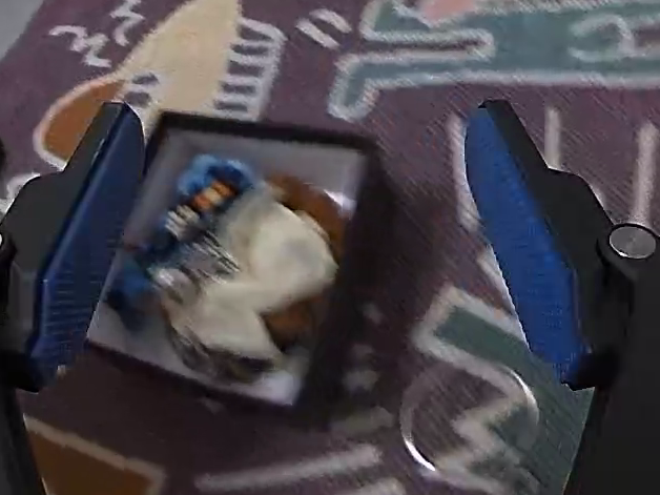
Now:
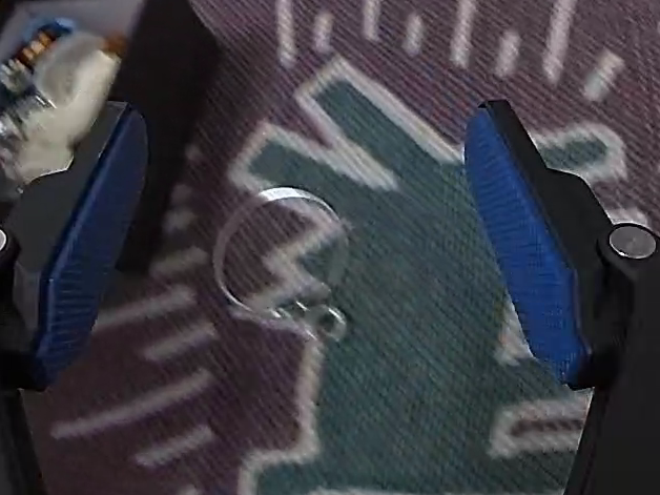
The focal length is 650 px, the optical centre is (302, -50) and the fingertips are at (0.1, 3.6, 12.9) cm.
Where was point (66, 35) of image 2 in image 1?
[248, 187]
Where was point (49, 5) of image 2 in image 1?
[214, 140]
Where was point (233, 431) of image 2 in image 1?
out of view
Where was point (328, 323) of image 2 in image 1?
[520, 484]
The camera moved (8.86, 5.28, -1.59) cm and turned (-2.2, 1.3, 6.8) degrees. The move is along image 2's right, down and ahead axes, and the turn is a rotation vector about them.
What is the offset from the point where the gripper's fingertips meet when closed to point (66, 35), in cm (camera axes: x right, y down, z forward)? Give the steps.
Match in image 1: (248, 187)
Lens distortion: noticeable, but triangulation still works here
With the camera's turn undone = (248, 187) rotated by (2.2, -1.3, -6.8) degrees = (261, 165)
Parallax in x = 261 - 66 = 195 px
Pixels from centre = 261 - 302 = -41 px
Depth = (focal length * move right - pixels from centre * move ahead) / parallax = (650 * 8.86 - (-41) * (-1.59)) / 195 = (5759 - 65.19) / 195 = 5693.81 / 195 = 29.2 cm
Right of the camera: about -11.2 cm
Down from the camera: about 4.0 cm
Offset = (right, down, depth) - fingertips = (-11.2, 4.0, 29.2) - (0.1, 3.6, 12.9) = (-11.3, 0.4, 16.3) cm
Between the fingers? no
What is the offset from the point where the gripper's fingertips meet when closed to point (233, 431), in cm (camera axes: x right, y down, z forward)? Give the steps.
Match in image 1: out of view, so can't triangulate
Depth: about 17.3 cm
Right of the camera: about -2.3 cm
Down from the camera: about 16.2 cm
Offset = (right, down, depth) - fingertips = (-2.3, 16.2, 17.3) - (0.1, 3.6, 12.9) = (-2.4, 12.6, 4.4) cm
Between the fingers? no
